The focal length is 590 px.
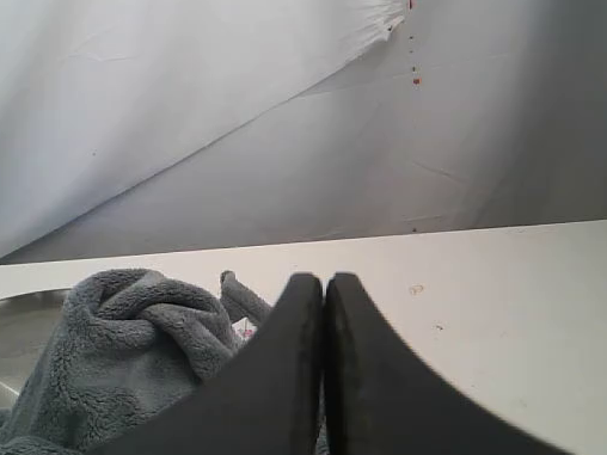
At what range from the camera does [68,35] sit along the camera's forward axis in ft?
2.926

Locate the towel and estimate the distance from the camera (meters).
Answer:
[114,361], 0.338 meters

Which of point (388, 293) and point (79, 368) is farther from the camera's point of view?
point (388, 293)

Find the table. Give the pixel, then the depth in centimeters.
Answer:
[416, 289], 59.0 centimeters

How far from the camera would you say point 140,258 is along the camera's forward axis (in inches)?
29.23

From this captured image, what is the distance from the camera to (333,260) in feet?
2.195

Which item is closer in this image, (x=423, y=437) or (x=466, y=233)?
(x=423, y=437)

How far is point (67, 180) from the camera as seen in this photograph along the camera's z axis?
997mm

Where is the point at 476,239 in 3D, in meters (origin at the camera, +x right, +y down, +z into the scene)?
(0.199, 0.014, 0.679)

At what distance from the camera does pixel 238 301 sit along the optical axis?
1.769 feet

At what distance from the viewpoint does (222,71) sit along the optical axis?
3.039 feet

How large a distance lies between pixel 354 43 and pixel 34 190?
586mm

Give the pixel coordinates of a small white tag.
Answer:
[245, 329]

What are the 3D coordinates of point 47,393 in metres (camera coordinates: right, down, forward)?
(-0.128, 0.082, 0.308)

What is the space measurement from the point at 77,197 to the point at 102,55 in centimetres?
24.8

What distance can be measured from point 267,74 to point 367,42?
168 millimetres

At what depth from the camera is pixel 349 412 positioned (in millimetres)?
72

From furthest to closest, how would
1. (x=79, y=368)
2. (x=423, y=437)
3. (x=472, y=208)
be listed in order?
(x=472, y=208) → (x=79, y=368) → (x=423, y=437)

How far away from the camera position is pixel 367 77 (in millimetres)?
937

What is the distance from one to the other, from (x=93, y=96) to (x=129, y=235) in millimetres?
254
